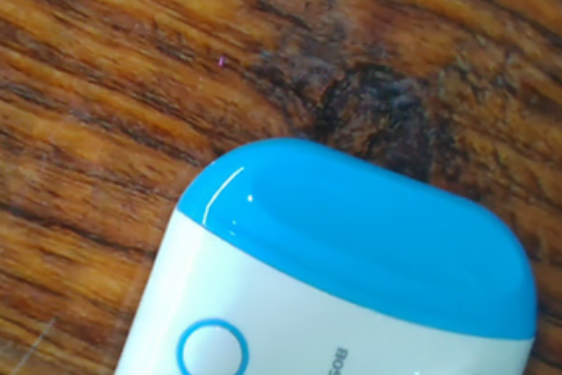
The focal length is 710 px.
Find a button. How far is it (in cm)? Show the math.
Position in the image: (212, 342)
Edges: (178, 355), (247, 355)
Size in pixels = 247 − 178 = 69 px
True size ≈ 2.5 cm
Depth = focal length × true size / size in pixels = 710 × 2.5 / 69 = 25.7 cm
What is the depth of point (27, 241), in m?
0.278
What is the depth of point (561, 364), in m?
0.320
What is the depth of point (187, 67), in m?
0.280
